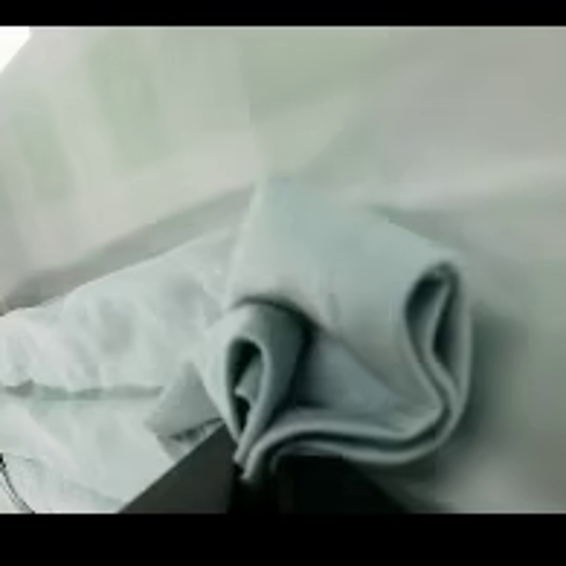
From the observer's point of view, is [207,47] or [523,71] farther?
[207,47]

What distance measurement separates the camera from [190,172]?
19.6cm

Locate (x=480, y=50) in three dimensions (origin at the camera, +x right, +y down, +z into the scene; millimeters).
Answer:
(33, -39, 115)

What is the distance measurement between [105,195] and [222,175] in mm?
77

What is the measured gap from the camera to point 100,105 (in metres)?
0.223

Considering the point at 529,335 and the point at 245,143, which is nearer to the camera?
the point at 529,335

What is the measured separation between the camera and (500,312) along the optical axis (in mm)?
132

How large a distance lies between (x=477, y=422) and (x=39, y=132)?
0.210 m

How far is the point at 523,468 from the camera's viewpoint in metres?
0.140

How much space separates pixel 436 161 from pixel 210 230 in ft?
0.280

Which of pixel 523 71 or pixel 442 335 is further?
pixel 442 335

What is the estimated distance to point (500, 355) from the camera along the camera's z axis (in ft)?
0.445

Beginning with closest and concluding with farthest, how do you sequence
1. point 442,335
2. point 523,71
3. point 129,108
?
1. point 523,71
2. point 442,335
3. point 129,108

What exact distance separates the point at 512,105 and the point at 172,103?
104 mm

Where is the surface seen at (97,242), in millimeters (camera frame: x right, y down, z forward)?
(-74, -16, 263)

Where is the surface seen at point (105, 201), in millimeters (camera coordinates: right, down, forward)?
(-66, -30, 245)

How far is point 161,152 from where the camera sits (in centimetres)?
20.2

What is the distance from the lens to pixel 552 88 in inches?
4.27

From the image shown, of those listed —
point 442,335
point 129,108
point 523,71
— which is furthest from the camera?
point 129,108

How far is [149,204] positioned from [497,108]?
0.432 feet

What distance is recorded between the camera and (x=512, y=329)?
0.431ft

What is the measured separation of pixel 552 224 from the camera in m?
0.118

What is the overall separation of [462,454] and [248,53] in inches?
4.14
